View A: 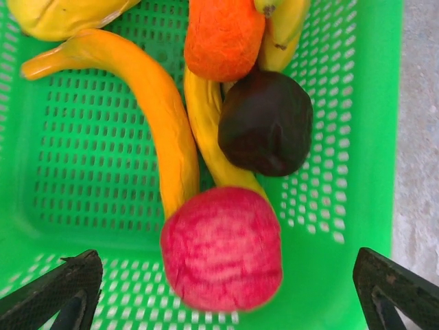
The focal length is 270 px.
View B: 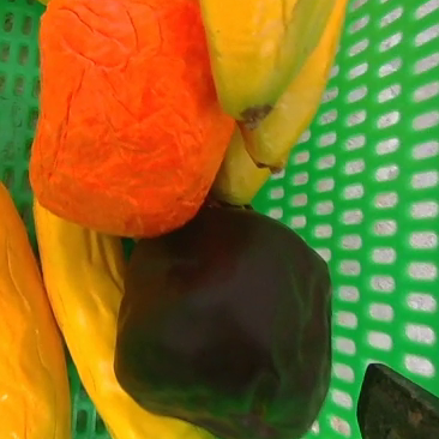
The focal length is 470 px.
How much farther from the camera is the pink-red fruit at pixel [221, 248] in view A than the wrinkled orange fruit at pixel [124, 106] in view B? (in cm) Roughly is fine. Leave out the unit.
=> 4
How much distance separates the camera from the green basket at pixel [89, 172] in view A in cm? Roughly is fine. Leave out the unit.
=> 20
